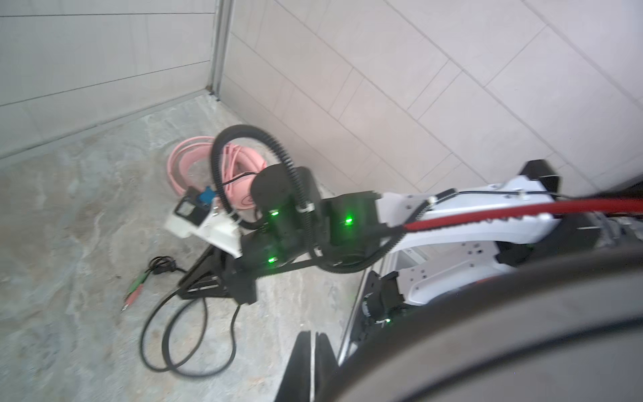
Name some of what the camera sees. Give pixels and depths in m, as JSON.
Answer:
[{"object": "pink headphones", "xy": [187, 162], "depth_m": 0.535}]

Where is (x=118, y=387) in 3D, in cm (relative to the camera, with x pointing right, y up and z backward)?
(-28.0, -23.6, -32.6)

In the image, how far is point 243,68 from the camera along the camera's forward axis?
710mm

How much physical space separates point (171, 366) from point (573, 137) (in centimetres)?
88.8

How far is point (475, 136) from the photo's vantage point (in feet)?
1.835

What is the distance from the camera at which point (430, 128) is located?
0.590 meters

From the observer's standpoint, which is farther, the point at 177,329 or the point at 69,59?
the point at 69,59

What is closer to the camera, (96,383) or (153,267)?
(96,383)

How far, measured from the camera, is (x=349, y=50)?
568mm

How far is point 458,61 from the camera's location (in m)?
0.495

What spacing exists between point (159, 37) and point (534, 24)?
78.9 cm

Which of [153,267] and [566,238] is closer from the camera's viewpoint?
[566,238]

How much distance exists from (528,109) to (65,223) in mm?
940

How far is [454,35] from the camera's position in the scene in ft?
1.558

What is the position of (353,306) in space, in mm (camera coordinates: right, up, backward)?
(110, -220, -572)

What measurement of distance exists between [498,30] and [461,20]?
0.237 ft

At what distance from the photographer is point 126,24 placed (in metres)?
0.460

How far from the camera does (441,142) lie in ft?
1.961
